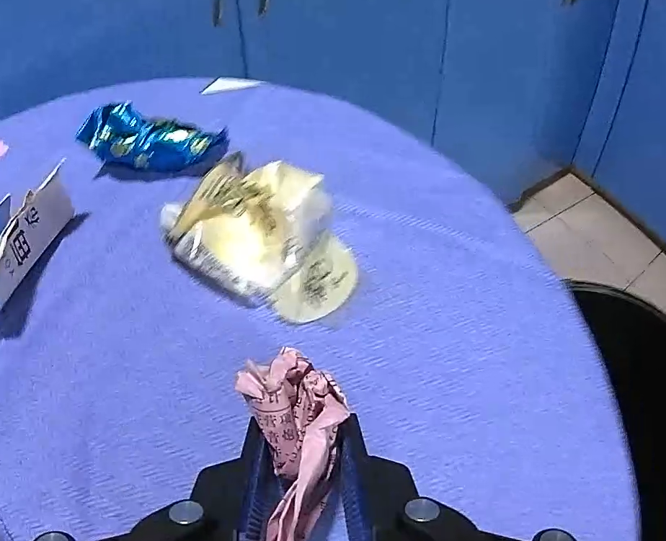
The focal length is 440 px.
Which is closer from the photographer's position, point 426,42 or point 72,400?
point 72,400

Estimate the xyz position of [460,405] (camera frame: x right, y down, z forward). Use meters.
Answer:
(0.044, 0.045, 0.143)

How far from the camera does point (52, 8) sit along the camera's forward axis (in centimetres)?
34.2

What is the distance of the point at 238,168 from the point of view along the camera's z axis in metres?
0.196

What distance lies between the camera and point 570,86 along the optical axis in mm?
996

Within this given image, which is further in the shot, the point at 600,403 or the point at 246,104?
the point at 246,104

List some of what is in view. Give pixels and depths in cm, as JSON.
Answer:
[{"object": "pink crumpled paper", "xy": [295, 403], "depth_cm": 11.0}]

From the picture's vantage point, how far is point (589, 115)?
3.860ft

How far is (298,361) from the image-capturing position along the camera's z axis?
11.5 cm

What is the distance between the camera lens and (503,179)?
1.074 metres

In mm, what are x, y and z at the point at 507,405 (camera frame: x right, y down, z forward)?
(62, 46, 142)

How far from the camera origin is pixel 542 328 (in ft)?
0.542

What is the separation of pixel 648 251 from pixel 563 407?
131.8 centimetres

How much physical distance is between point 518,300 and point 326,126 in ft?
0.532

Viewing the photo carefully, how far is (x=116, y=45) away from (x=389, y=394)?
1.586ft

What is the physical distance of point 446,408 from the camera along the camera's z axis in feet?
0.464

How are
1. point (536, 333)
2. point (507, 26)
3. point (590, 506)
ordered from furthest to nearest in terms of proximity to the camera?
1. point (507, 26)
2. point (536, 333)
3. point (590, 506)

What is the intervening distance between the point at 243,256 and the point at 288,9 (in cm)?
48.1
